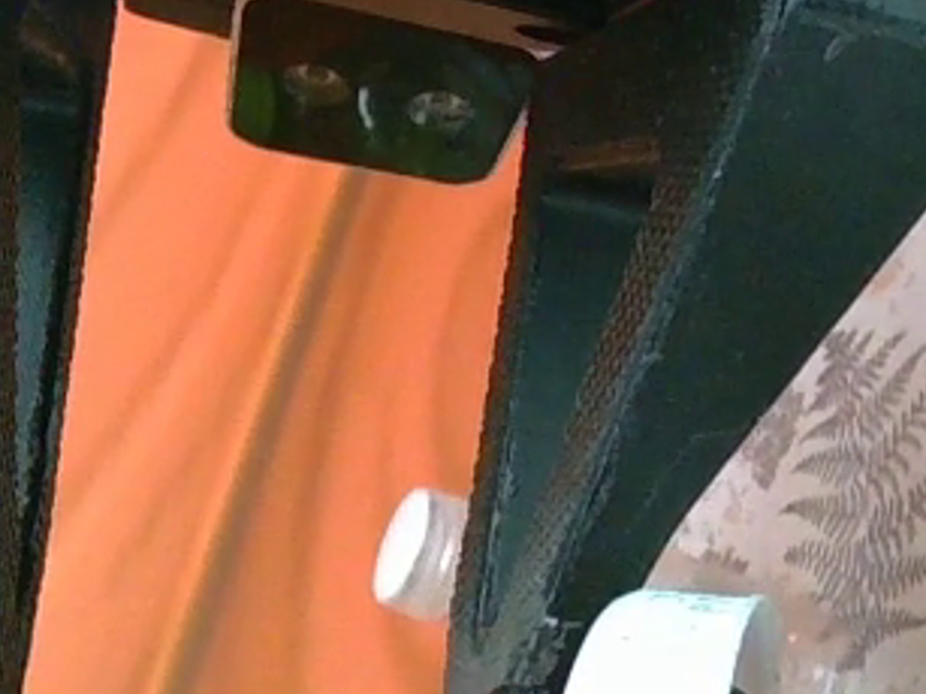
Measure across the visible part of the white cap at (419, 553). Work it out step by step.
Actual size ≈ 3.8 cm
Opposite edges: (407, 613), (431, 494)
Size in pixels = √((431 - 407)² + (613 - 494)²) = 121 px
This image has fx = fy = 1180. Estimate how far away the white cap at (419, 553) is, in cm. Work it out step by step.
Distance from the camera = focal length × actual size / size in pixels = 1180 × 3.8 / 121 = 37.1 cm
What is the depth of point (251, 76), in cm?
16.8
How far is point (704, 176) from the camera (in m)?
0.081
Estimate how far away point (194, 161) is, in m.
0.632
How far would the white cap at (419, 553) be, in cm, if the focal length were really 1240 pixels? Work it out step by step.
Distance from the camera = focal length × actual size / size in pixels = 1240 × 3.8 / 121 = 38.9 cm
